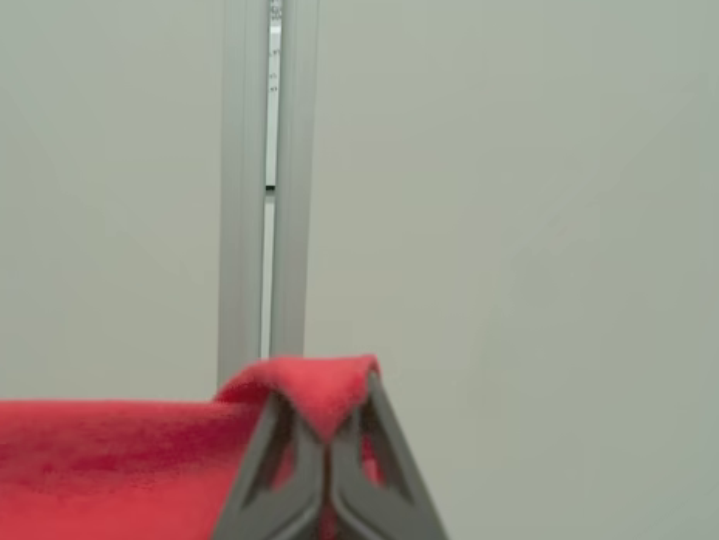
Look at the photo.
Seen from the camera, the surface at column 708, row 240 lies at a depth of 62.8 centimetres.
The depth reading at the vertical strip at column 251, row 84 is 65.9 centimetres.
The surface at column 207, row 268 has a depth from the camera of 66.3 centimetres.
